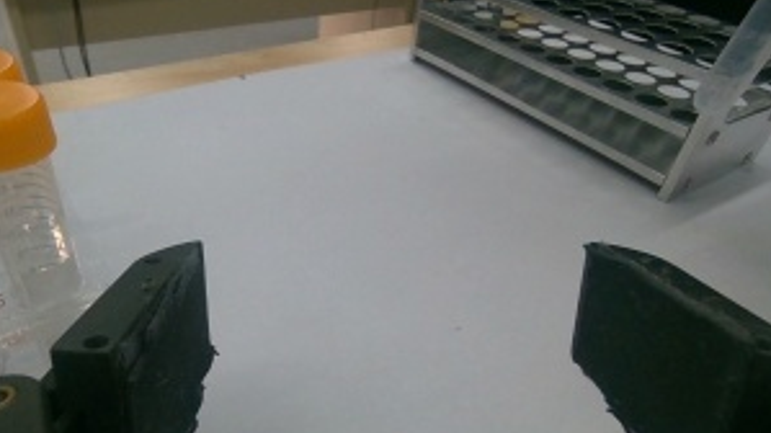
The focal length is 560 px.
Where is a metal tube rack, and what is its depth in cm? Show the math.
Location: (550, 19)
Endpoints: (419, 24), (766, 133)
Size in the image = √((766 - 419)² + (133 - 24)²) = 364 px
Physical size ≈ 25.1 cm
Depth = focal length · physical size / size in the image = 560 · 25.1 / 364 = 38.6 cm
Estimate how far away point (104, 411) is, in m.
0.068
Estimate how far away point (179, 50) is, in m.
2.130
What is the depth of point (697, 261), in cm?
28.5
